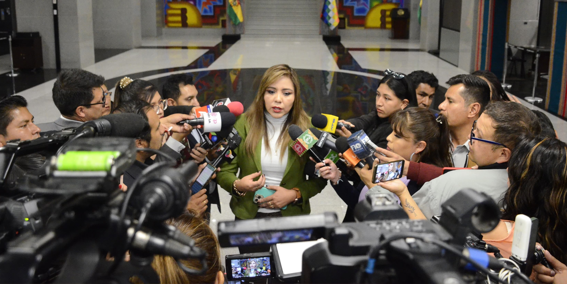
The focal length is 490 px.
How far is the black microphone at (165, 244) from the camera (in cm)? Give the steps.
Opposite edges: (128, 238), (204, 251)
True span across the line of sight: about 10.3 cm
Span in the image = sqrt((204 - 128)^2 + (251 - 238)^2) = 77 px
Distance from the camera = focal length * true span / span in the image = 490 * 10.3 / 77 = 65.5 cm
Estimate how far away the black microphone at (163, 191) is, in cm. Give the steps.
Opposite edges: (128, 190), (190, 190)
True span across the line of sight: about 8.3 cm
Span in the image = 190 - 128 = 62 px
Distance from the camera = focal length * true span / span in the image = 490 * 8.3 / 62 = 65.6 cm
